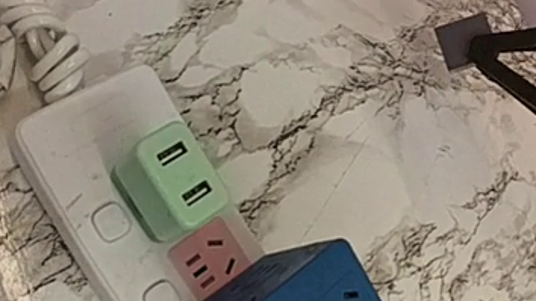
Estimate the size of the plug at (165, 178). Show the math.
Physical size: about 4.0 cm
Edge pixels: (140, 140), (198, 227)
Size in pixels = sqrt((198 - 140)^2 + (227 - 140)^2) = 105 px
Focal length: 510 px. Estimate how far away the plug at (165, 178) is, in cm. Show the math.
Distance = focal length * physical size / size in pixels = 510 * 4.0 / 105 = 19.4 cm
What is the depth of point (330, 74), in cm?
35.3
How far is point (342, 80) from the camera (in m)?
0.359
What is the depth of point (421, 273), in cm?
35.6
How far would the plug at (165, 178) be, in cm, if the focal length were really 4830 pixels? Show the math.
Distance = focal length * physical size / size in pixels = 4830 * 4.0 / 105 = 184.0 cm
